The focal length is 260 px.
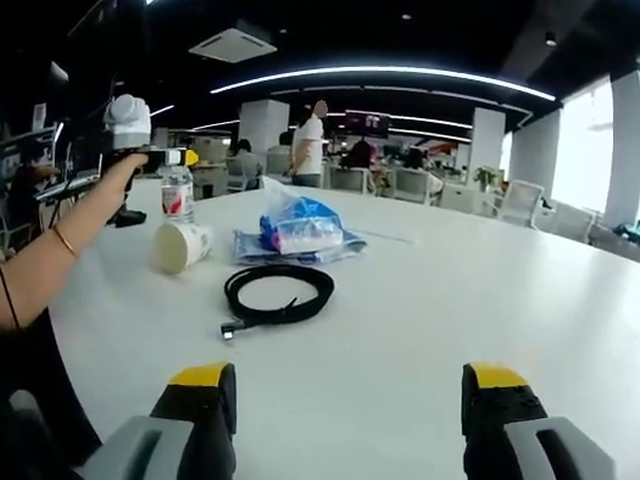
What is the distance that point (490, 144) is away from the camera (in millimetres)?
4702

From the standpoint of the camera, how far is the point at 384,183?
304.1cm

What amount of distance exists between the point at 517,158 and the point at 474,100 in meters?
1.711

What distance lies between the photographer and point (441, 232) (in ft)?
2.060

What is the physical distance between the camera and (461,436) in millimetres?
118

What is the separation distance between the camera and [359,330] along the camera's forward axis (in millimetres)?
245

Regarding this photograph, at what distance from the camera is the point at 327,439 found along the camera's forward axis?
0.129 m

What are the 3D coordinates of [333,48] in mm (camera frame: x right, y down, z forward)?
(150, -3257, 3473)

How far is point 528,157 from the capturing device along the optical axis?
13.142 ft

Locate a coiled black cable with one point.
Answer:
[278,291]

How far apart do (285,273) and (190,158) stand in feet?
0.857

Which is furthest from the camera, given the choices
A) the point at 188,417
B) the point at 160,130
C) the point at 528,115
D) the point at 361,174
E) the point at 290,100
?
the point at 290,100

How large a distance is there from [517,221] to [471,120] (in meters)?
4.083

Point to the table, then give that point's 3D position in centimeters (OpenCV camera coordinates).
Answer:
(418, 310), at (11.6, 8.3, 28.2)

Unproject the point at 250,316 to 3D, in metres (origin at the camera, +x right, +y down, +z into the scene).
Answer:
(-0.071, 0.076, 0.246)

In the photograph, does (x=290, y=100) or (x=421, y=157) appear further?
(x=290, y=100)

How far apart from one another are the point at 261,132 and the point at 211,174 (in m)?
1.946

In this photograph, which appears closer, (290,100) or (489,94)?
(489,94)

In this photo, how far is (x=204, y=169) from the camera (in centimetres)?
446.0
